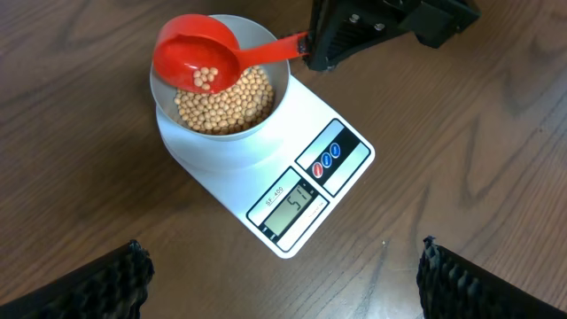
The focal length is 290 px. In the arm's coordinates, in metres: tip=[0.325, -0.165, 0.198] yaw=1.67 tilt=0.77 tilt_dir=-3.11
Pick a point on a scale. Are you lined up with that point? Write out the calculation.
Scale: at (265, 159)
Spot straight below the gripper: (270, 254)
Error right in the image ≈ -0.008 m
Error up in the image ≈ 0.091 m
Image right, in the arm's axes = (cos(yaw), sin(yaw)) = (cos(1.67), sin(1.67)) = (-0.099, 0.995)
Image up, in the arm's axes = (-sin(yaw), cos(yaw)) = (-0.995, -0.099)
Move = error right * image right + error up * image up = -0.008 * (-0.099, 0.995) + 0.091 * (-0.995, -0.099) = (-0.090, -0.017) m
New position = tip + move = (0.325, -0.165) + (-0.090, -0.017) = (0.235, -0.182) m
Distance to move = sqrt((-0.090)^2 + (-0.017)^2) = 0.092 m
Lined up (within 0.02 m)? 0.092 >= 0.02, so no
